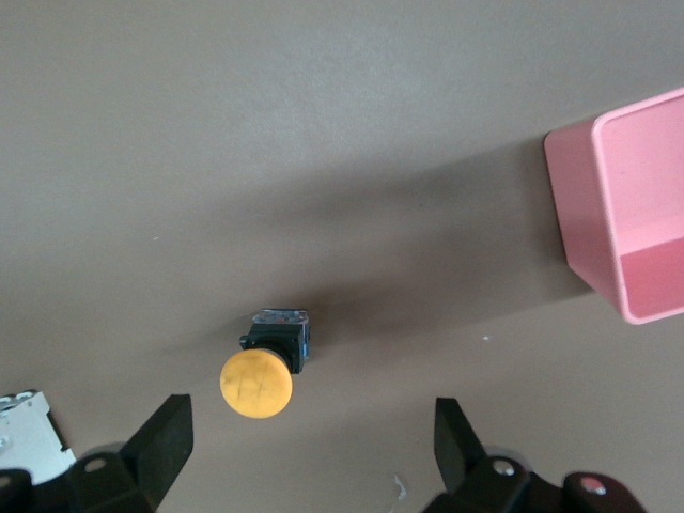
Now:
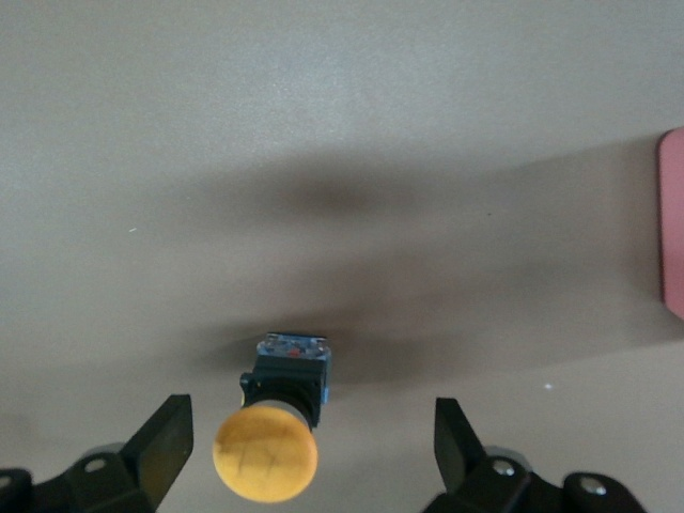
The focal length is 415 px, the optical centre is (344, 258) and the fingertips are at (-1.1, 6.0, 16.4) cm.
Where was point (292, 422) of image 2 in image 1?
[272, 359]
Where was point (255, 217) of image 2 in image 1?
[246, 222]
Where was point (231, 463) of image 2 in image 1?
[232, 390]
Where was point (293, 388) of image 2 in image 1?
[278, 343]
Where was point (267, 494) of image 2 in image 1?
[259, 411]
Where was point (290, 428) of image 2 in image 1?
[270, 362]
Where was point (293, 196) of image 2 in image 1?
[272, 204]
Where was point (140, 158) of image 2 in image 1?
[157, 185]
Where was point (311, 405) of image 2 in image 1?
[292, 355]
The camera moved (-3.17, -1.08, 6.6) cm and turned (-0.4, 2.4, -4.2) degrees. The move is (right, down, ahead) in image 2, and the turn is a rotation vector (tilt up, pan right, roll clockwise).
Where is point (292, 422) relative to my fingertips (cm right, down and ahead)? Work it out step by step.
In image 1: (272, 359)
Lens distortion: small
With the camera's turn undone = (272, 359) rotated by (0.4, -2.4, 4.2) degrees = (247, 351)
Parallax in y = 351 − 422 = -71 px
Pixels from centre = 351 − 258 = 93 px
Depth = (focal length × move down − pixels from centre × move ahead) ÷ parallax = (415 × (-1.08) − 93 × 6.6) ÷ (-71) = (-448.2 − 613.8) ÷ (-71) = -1062 ÷ (-71) = 15.0 cm
Right of the camera = (x − centre x) × depth ÷ focal length = (292 − 344) × 15.0 ÷ 415 = -1.9 cm
Down from the camera = (y − centre y) × depth ÷ focal length = (422 − 258) × 15.0 ÷ 415 = 5.9 cm
From the fingertips = (right, down, depth) − fingertips = (-1.9, 5.9, 15.0) − (-1.1, 6.0, 16.4) = (-0.8, -0.1, -1.4) cm
Between the fingers? yes
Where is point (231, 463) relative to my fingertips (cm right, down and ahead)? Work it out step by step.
In image 1: (232, 390)
Lens distortion: small
With the camera's turn undone = (232, 390) rotated by (0.4, -2.4, 4.2) degrees = (204, 379)
Parallax in y = 379 − 463 = -84 px
Pixels from centre = 379 − 258 = 121 px
Depth = (focal length × move down − pixels from centre × move ahead) ÷ parallax = (415 × (-1.08) − 121 × 6.6) ÷ (-84) = (-448.2 − 798.6) ÷ (-84) = -1246.8 ÷ (-84) = 14.8 cm
Right of the camera = (x − centre x) × depth ÷ focal length = (231 − 344) × 14.8 ÷ 415 = -4.0 cm
Down from the camera = (y − centre y) × depth ÷ focal length = (463 − 258) × 14.8 ÷ 415 = 7.3 cm
From the fingertips = (right, down, depth) − fingertips = (-4.0, 7.3, 14.8) − (-1.1, 6.0, 16.4) = (-2.9, 1.3, -1.6) cm
Between the fingers? maybe
